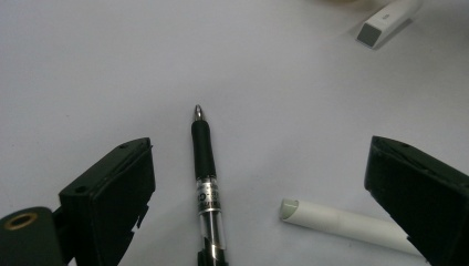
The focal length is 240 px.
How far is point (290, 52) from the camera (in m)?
0.21
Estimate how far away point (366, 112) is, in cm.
17.9
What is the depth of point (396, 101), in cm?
18.8
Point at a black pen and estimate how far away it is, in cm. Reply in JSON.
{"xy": [214, 249], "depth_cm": 11.4}
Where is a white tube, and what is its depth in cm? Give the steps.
Pixel: (314, 216)
Edge pixels: (349, 236), (355, 214)
Apparent span = √((355 - 349)² + (236 - 214)²) = 23 px
Physical span ≈ 1.2 cm
Depth = focal length × physical span / apparent span = 240 × 1.2 / 23 = 12.5 cm
